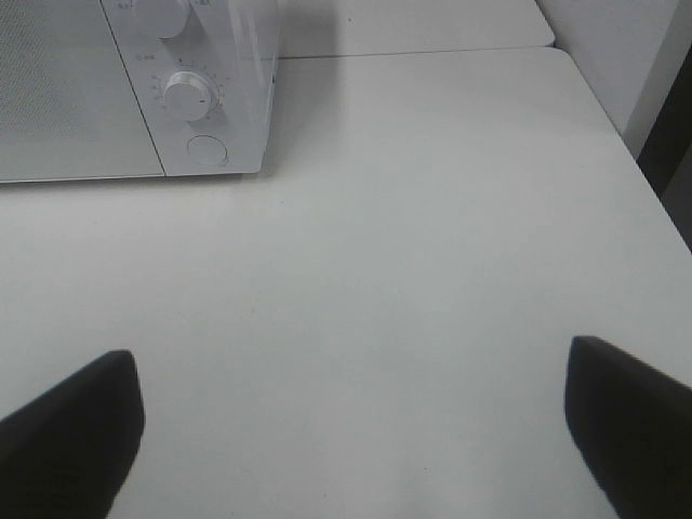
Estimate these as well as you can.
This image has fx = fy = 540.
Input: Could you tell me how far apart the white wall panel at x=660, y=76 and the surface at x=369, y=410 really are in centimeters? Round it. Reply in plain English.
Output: Roughly 41 cm.
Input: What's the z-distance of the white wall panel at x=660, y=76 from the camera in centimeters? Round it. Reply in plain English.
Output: That's 51 cm.
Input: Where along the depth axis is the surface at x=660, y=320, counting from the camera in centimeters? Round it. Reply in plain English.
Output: Its depth is about 41 cm.
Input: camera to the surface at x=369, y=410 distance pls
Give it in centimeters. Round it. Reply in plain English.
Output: Roughly 36 cm.
